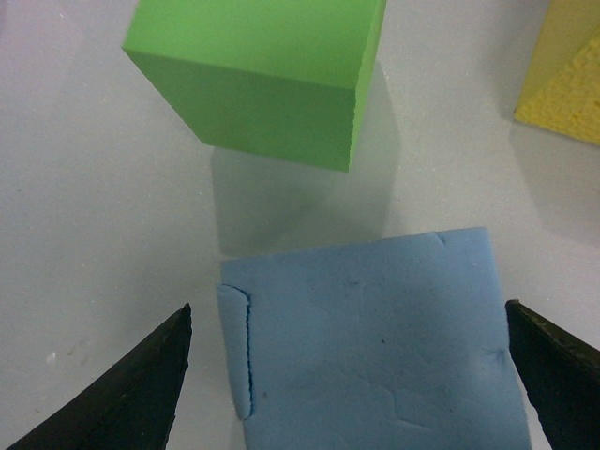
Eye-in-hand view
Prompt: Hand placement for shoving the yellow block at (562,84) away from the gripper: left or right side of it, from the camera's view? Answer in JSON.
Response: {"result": "left"}

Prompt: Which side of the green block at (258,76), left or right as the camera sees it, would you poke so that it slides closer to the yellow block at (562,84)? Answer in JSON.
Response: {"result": "left"}

